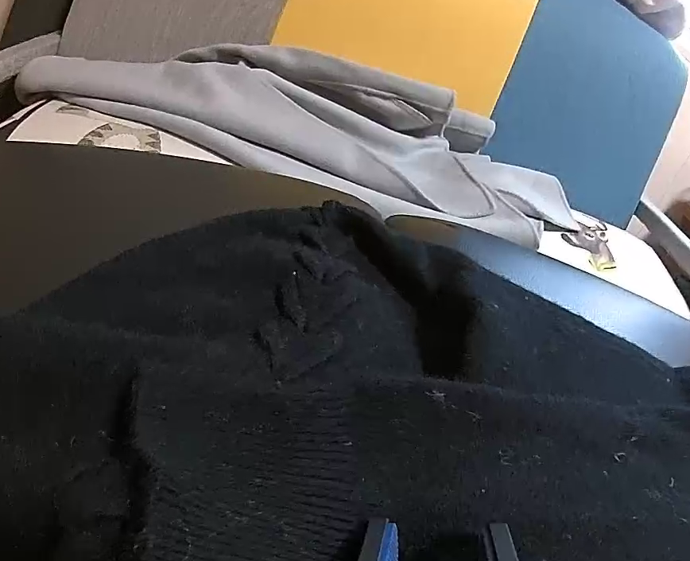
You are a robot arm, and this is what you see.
Prompt: Verify: the black knit sweater near (366, 424) has smaller depth from the camera than the grey garment near (287, 106). Answer yes or no.
Response: Yes

Prompt: Hey, which is nearer the camera, point (469, 165) or point (121, 277)?
Response: Point (121, 277)

Prompt: What's the as-the-crow-flies distance from the black knit sweater near (366, 424) to point (439, 25), in centimeters?
Response: 76.7 centimetres

